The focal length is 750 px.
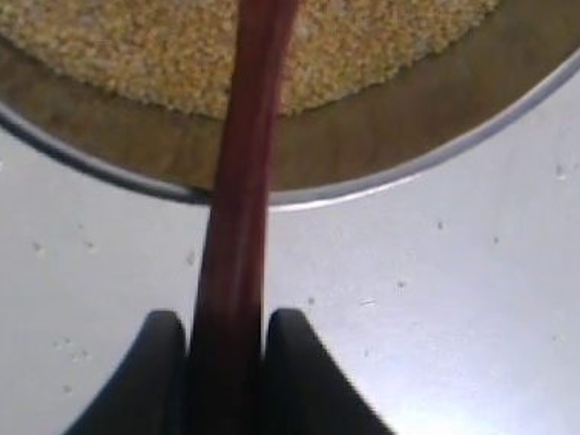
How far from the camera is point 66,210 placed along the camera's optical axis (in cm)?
18.6

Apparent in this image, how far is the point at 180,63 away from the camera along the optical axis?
126mm

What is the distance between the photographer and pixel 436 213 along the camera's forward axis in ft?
0.783

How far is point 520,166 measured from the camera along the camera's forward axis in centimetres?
24.1

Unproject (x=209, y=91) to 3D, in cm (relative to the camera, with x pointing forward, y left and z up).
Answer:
(13.1, 1.4, 2.2)

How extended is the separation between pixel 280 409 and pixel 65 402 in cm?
14.7

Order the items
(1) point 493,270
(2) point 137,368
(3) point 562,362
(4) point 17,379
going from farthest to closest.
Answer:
(3) point 562,362 > (1) point 493,270 > (4) point 17,379 > (2) point 137,368

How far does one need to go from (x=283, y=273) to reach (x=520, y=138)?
0.270ft

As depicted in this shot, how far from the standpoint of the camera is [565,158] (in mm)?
246

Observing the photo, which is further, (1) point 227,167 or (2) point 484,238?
(2) point 484,238

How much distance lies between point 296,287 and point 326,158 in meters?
0.105

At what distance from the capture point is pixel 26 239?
18.7 cm

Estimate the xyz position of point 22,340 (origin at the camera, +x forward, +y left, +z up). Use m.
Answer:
(0.205, 0.073, -0.034)

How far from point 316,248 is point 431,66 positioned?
3.62 inches

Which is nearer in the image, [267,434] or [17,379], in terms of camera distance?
[267,434]

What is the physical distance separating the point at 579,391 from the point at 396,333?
0.370 feet

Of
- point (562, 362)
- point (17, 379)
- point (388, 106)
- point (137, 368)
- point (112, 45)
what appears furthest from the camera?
point (562, 362)

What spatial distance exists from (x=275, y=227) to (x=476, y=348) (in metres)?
0.111

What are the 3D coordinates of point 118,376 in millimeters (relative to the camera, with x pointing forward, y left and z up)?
(95, 21, -20)

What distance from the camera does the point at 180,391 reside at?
0.097 metres

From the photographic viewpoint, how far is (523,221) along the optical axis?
10.10 inches

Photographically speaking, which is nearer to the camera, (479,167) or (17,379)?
(17,379)

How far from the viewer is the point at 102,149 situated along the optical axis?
0.367 ft
